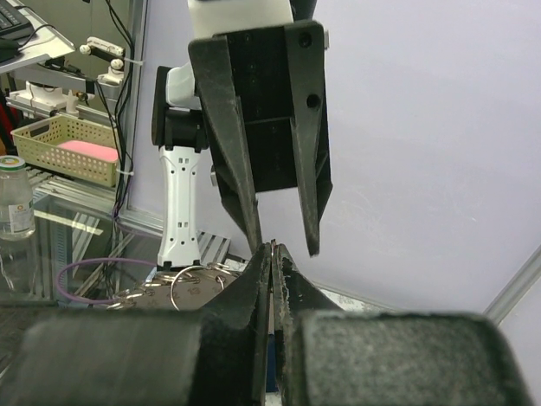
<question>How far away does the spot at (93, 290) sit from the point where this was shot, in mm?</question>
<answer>652 millimeters.</answer>
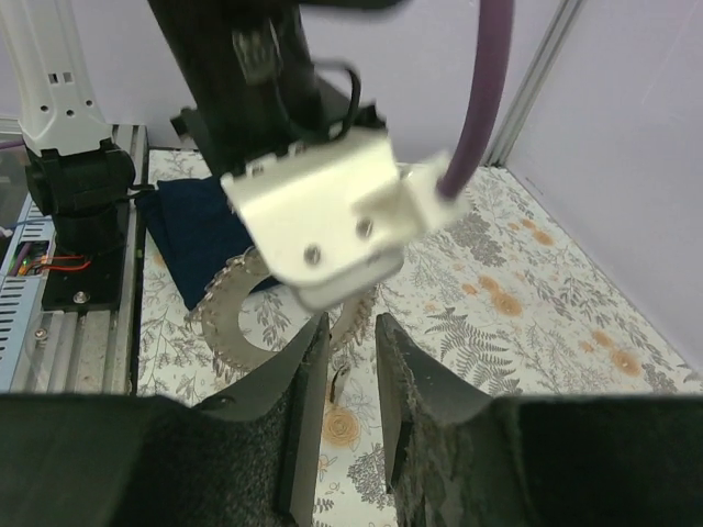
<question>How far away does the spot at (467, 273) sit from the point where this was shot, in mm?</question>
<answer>636 millimeters.</answer>
